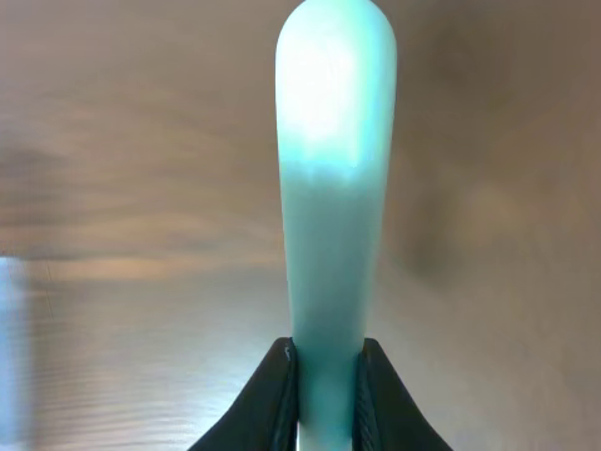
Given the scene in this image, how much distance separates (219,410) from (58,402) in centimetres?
11.2

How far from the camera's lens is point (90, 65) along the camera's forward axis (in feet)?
0.89

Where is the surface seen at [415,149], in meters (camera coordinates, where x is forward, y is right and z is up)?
(0.230, 0.066, 0.044)

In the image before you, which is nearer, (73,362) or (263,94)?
(263,94)

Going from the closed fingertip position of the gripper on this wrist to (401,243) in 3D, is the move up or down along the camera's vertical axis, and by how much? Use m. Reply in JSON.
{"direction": "up", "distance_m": 0.024}

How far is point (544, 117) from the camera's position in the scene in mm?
216

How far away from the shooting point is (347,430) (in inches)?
3.38

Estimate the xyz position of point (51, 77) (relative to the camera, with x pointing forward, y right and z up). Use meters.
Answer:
(0.276, -0.164, 0.098)

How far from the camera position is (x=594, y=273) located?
211 millimetres

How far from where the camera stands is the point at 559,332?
214mm

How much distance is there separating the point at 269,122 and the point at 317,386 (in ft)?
0.63

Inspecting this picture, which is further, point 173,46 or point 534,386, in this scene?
point 173,46

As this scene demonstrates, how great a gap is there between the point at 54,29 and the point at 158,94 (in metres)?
0.09

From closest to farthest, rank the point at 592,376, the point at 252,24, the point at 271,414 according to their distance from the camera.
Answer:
the point at 271,414 → the point at 592,376 → the point at 252,24

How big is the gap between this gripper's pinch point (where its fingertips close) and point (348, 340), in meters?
0.02

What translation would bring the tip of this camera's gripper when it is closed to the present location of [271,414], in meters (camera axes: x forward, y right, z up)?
(-0.034, -0.010, 0.006)

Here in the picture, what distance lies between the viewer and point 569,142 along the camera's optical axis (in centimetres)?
21.4

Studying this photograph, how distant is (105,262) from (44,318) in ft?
0.19

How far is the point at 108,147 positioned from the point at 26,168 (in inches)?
2.41

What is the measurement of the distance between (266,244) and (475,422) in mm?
157

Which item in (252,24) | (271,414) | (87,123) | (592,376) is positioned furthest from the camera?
(87,123)

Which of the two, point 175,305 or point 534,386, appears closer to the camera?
point 534,386

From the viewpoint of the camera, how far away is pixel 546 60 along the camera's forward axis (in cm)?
21.6

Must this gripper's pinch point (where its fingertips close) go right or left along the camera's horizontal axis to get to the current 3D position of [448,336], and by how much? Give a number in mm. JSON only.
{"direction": "right", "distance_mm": 79}

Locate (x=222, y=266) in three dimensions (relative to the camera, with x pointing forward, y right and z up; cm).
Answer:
(25.2, -4.7, -2.5)

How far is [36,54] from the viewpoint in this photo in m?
0.28

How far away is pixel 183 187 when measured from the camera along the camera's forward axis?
0.846ft
